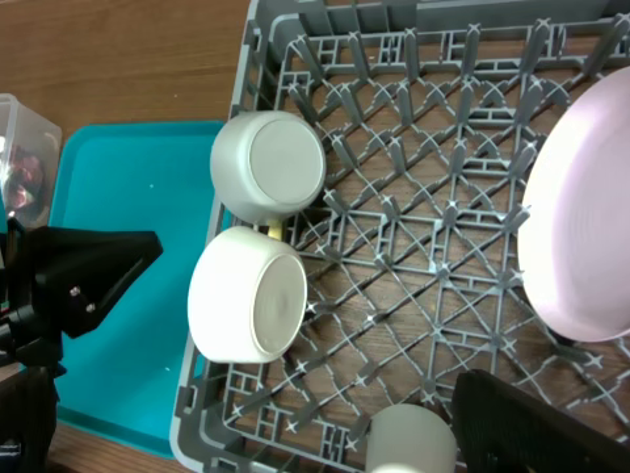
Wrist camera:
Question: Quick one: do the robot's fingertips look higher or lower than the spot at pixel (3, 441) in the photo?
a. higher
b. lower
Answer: a. higher

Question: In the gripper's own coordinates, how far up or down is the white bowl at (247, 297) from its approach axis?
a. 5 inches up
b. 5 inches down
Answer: b. 5 inches down

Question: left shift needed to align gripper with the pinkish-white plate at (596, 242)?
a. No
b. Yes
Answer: a. No

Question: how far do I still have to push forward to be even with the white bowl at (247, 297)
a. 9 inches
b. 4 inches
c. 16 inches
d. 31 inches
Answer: a. 9 inches

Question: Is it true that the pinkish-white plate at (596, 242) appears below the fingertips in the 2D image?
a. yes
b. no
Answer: b. no

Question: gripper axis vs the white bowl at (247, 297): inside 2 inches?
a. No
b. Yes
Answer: a. No

